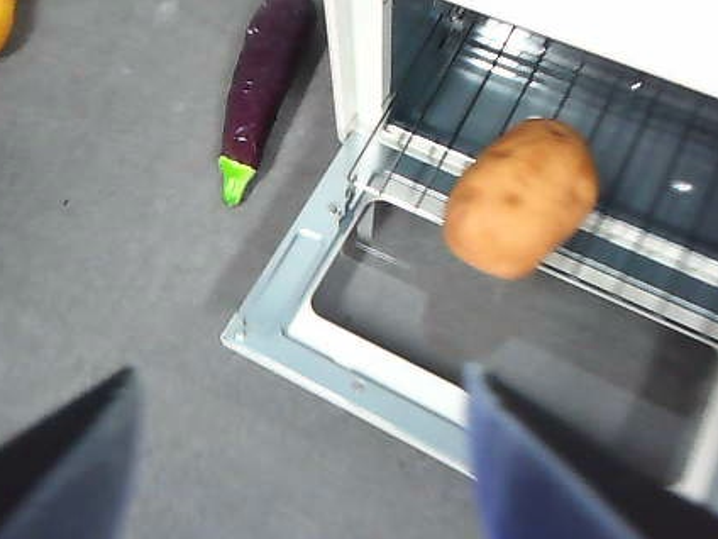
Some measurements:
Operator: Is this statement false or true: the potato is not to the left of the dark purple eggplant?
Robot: true
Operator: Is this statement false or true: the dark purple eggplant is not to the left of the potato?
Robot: false
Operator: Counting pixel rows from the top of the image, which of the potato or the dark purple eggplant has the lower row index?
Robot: the dark purple eggplant
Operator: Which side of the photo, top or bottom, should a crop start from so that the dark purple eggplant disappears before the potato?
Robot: top
